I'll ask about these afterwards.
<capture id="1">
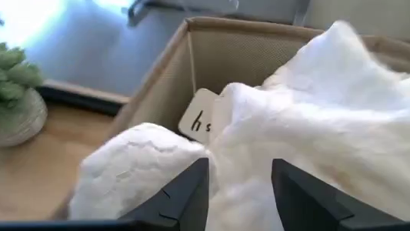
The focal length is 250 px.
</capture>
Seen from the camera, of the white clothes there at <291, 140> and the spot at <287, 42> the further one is the spot at <287, 42>.
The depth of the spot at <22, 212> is 31 centimeters.
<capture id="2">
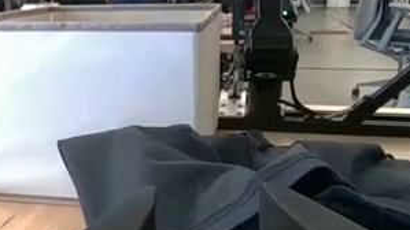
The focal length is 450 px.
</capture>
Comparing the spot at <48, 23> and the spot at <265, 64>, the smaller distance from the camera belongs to the spot at <48, 23>.
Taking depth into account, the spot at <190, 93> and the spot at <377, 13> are 322 centimeters apart.
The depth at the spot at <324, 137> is 76 centimeters.
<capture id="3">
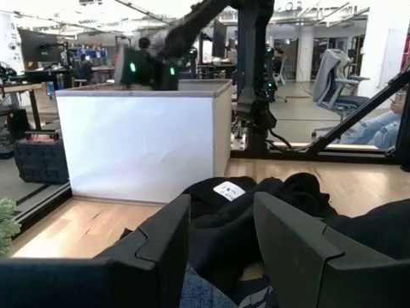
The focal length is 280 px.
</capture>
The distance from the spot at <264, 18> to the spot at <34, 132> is 336 centimeters.
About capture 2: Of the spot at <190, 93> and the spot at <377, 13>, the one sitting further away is the spot at <377, 13>.
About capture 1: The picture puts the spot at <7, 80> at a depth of 31 centimeters.
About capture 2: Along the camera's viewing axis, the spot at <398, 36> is 322 centimeters out.
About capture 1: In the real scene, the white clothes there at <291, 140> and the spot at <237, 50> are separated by 10 centimeters, point to point.
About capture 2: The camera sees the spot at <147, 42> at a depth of 45 centimeters.
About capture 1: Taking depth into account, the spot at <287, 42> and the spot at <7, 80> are 32 centimeters apart.
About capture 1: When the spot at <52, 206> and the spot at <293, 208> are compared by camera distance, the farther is the spot at <52, 206>.
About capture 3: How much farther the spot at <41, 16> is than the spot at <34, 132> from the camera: 126 centimeters.
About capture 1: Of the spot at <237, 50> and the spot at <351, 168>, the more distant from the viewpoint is the spot at <237, 50>.
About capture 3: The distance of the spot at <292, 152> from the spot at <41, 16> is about 525 centimeters.
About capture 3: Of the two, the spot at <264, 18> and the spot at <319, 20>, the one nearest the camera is the spot at <264, 18>.
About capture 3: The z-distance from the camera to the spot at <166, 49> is 53 centimeters.
